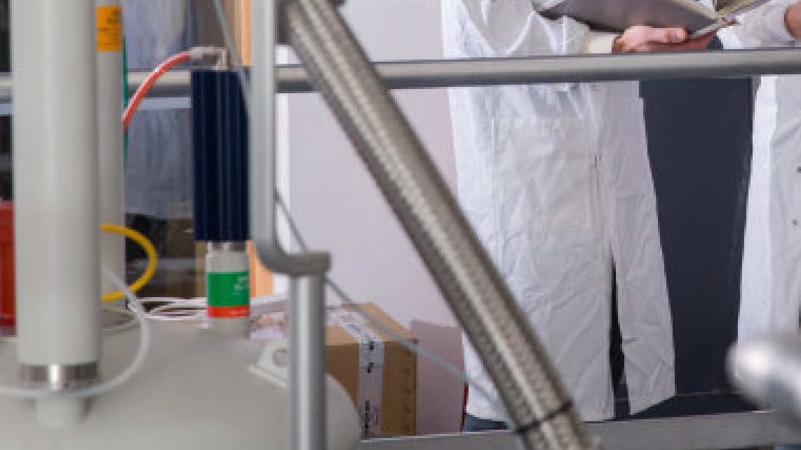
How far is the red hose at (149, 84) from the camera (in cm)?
307.5
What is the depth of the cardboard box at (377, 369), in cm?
427.0
